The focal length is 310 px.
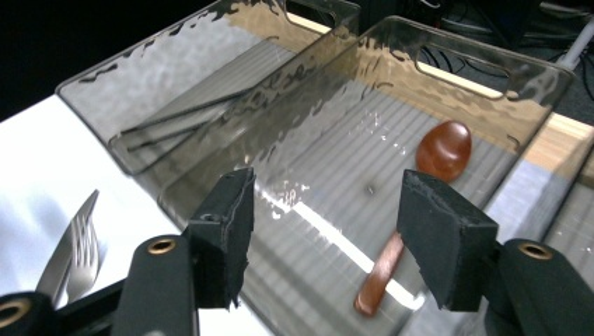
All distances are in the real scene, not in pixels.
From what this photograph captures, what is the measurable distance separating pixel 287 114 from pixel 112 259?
0.643 ft

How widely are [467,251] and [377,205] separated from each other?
0.608 ft

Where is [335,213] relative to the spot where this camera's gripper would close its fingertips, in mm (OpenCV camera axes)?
(23, 31, 140)

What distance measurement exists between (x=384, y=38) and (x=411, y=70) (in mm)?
42

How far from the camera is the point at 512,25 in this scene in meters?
1.159

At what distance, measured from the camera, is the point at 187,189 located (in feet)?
0.718

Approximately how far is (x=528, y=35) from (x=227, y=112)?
1.646 meters

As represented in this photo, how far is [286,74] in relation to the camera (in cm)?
26.1

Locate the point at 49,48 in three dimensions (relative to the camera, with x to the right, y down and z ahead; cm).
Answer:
(-37.7, -18.3, 46.2)

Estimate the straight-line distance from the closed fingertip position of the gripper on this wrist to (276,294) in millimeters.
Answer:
139

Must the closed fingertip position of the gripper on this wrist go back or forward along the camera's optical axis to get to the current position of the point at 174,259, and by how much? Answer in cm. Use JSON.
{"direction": "back", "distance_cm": 5.3}

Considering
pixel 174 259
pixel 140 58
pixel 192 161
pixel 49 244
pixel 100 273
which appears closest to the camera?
pixel 174 259

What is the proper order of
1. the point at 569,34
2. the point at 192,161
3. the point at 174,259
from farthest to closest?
the point at 569,34
the point at 192,161
the point at 174,259

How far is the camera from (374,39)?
0.287 metres

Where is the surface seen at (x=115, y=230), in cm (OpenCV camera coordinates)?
(-16.2, 5.6, 27.2)

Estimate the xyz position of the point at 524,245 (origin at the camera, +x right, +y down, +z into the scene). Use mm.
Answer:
(49, 17, 65)

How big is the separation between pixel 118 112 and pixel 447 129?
0.330 m

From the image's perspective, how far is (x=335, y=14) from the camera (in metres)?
0.320

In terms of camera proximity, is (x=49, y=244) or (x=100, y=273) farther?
(x=49, y=244)

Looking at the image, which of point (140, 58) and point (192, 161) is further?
point (140, 58)

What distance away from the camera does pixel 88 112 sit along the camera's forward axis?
11.93 inches

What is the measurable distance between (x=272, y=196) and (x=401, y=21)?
198 millimetres

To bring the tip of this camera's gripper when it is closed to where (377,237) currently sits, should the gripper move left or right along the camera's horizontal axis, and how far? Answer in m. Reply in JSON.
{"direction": "right", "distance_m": 0.053}

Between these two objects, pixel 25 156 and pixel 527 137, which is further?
pixel 25 156

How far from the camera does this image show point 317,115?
31.9cm

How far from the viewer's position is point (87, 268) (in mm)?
249

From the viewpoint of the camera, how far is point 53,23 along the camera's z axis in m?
0.458
